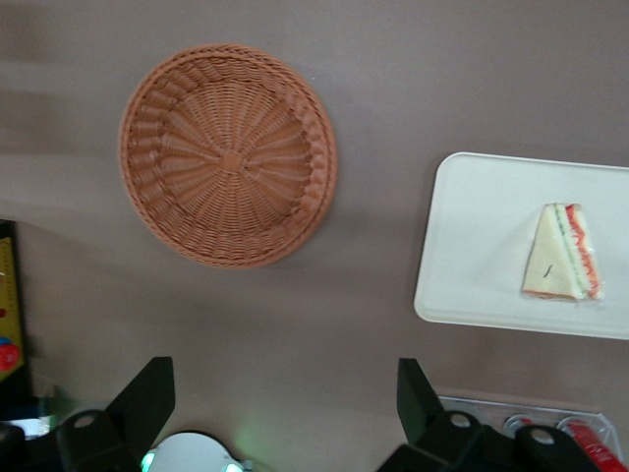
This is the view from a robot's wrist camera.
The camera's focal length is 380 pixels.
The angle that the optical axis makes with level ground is 74°.
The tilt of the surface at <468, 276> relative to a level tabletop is 0°.
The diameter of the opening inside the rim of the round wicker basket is 275 mm.
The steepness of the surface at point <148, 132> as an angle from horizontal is 57°.
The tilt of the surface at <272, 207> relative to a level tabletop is 0°.
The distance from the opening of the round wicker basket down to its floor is 45 mm.
